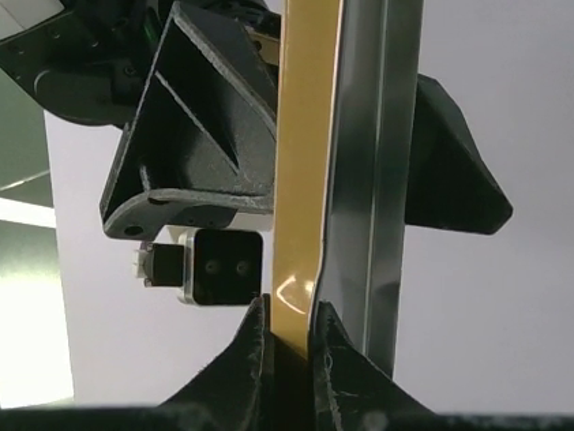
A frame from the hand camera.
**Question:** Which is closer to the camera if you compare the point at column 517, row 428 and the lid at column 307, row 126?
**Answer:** the point at column 517, row 428

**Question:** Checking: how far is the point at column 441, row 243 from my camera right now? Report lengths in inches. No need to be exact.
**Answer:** approx. 26in

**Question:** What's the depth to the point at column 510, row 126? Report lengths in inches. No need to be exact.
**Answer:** approx. 26in

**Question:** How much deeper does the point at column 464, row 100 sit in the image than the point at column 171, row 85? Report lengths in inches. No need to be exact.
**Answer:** approx. 20in

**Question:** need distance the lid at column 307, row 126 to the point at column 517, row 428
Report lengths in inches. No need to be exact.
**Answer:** approx. 3in

